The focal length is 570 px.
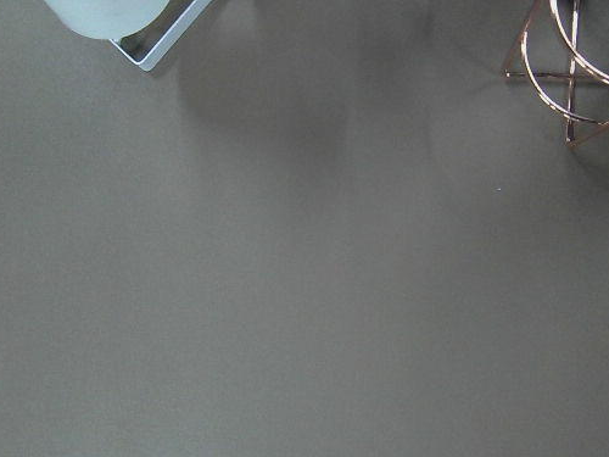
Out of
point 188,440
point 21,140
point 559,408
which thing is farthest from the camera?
point 21,140

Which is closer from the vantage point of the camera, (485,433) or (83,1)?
(83,1)

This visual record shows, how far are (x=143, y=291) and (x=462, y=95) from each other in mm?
254

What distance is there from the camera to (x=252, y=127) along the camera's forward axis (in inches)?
15.49

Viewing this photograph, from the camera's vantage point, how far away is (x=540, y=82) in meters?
0.363

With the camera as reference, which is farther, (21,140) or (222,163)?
(21,140)

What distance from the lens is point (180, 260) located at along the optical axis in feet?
1.296

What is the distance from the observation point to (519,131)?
364 millimetres

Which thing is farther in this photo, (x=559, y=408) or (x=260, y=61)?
(x=260, y=61)

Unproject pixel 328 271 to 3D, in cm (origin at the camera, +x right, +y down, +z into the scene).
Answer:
(1.6, 2.9, 37.8)

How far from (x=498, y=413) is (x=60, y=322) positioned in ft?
1.008

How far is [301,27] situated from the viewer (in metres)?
0.393

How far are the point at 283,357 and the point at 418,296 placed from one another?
0.099 m

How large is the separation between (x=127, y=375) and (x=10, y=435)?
0.100 meters

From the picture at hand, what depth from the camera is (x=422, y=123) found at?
37.5 centimetres

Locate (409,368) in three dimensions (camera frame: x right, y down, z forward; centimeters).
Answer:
(6.9, 9.1, 36.5)

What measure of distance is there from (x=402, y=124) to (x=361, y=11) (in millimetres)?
82

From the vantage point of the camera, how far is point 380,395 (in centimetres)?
36.6

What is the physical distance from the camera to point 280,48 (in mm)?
394

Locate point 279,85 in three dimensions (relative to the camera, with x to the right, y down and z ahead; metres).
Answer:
(-0.017, -0.097, 0.392)

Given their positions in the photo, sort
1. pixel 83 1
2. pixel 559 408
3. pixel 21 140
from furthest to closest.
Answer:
pixel 21 140 → pixel 559 408 → pixel 83 1

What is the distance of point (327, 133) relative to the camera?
385mm

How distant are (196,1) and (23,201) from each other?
0.619 feet
